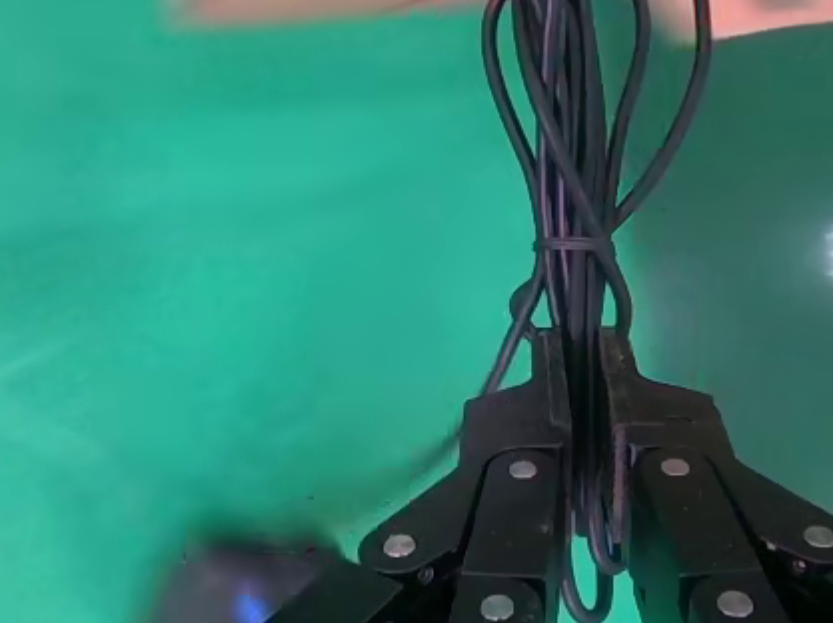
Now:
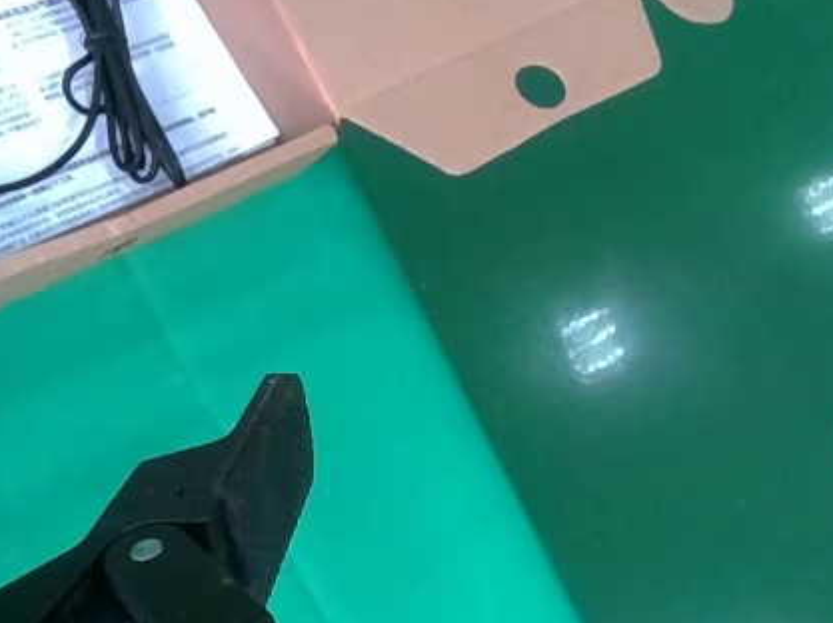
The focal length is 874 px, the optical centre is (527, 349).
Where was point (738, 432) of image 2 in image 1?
[832, 374]
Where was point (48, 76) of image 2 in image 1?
out of view
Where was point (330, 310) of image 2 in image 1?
hidden
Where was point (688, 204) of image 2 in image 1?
out of view
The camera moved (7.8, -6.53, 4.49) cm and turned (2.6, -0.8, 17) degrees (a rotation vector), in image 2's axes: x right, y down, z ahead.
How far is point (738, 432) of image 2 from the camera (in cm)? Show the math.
In image 1: (832, 374)
Lens distortion: small
Without the rotation = (832, 374) rotated by (-2.6, 0.8, -17) degrees = (845, 321)
Parallax in y = 321 - 432 = -111 px
Pixels from centre = 321 - 349 = -28 px
Depth = (focal length × move down - pixels from centre × move ahead) / parallax = (874 × (-6.53) - (-28) × 4.49) / (-111) = (-5707.22 - (-125.72)) / (-111) = -5581.5 / (-111) = 50.3 cm
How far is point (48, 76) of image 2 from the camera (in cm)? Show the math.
In image 1: out of view, so can't triangulate
Estimated depth ≈ 33.8 cm
